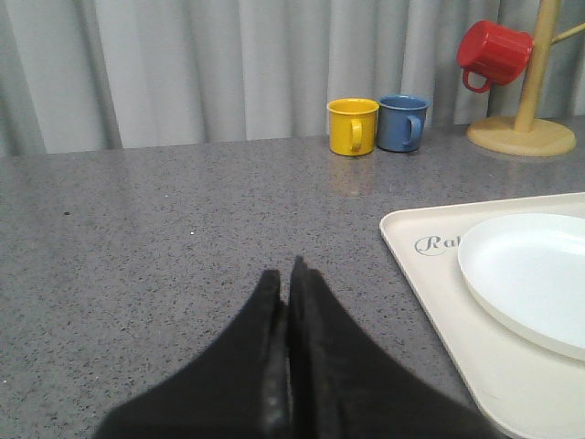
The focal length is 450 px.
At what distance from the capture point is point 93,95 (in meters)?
0.686

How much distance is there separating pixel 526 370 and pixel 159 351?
26.1 cm

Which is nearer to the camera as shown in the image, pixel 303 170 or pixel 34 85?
pixel 303 170

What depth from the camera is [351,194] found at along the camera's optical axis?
554 millimetres

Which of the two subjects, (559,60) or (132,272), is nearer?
(132,272)

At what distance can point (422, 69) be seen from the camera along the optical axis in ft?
2.331

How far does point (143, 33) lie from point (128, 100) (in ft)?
0.336

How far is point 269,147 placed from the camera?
705 millimetres

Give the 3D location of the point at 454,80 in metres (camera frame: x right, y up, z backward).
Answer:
(0.266, 0.196, -0.743)

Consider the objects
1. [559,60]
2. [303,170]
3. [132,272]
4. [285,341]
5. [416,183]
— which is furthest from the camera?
[559,60]

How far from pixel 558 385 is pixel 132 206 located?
18.11 inches

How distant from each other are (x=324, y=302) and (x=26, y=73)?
70.9 centimetres

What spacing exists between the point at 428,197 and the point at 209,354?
49.8 cm

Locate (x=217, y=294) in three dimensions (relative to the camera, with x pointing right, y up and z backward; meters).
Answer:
(-0.067, -0.083, -0.393)

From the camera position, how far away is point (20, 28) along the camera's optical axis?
2.051ft

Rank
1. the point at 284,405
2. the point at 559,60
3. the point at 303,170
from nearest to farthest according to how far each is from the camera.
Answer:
the point at 284,405
the point at 303,170
the point at 559,60

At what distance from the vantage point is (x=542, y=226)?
0.445 metres

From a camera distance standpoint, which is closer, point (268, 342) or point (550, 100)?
point (268, 342)

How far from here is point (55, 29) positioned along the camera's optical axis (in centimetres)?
63.2

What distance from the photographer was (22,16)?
24.37 inches

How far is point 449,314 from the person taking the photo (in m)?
0.361

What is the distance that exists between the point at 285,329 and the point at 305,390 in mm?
19

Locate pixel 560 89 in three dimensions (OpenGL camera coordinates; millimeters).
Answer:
(455, 187, -768)
